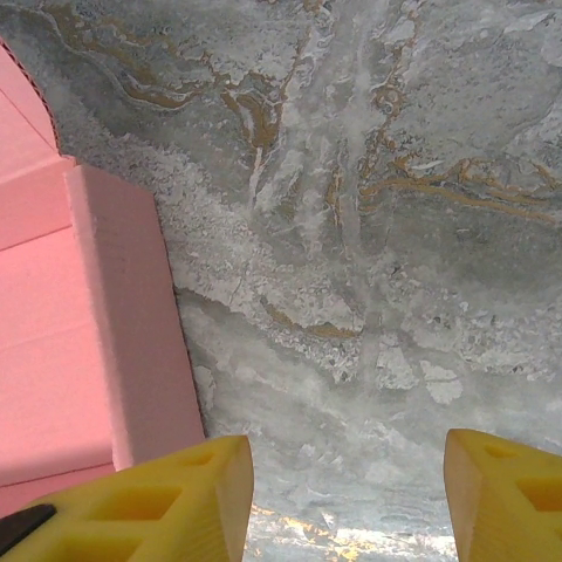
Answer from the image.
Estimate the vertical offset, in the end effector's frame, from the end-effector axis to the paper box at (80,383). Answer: Shift 4.5 cm down.
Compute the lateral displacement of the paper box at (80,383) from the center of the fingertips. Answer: From here, 10.8 cm to the left.
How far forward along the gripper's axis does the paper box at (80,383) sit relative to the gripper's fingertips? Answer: 8.1 cm forward.
